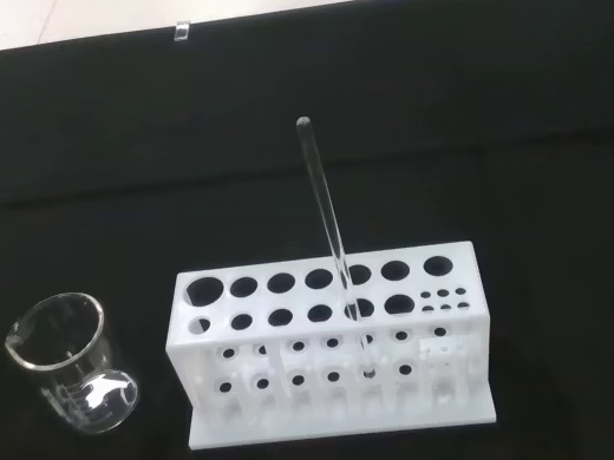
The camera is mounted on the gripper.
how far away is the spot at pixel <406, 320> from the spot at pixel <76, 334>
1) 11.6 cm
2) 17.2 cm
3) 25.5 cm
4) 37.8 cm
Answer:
3
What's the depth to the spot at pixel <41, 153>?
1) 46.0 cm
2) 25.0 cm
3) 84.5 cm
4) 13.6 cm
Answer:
3
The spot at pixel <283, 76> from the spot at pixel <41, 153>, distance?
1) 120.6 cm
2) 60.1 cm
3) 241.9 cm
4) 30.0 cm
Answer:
4
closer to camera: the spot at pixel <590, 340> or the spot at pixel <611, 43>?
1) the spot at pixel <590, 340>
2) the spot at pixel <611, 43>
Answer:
1
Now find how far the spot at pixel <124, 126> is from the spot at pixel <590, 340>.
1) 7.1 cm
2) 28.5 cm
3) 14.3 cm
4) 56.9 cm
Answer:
4
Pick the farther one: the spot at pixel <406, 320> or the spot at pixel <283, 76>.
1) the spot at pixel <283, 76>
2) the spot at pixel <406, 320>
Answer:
1
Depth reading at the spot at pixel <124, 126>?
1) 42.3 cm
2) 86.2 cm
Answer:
2
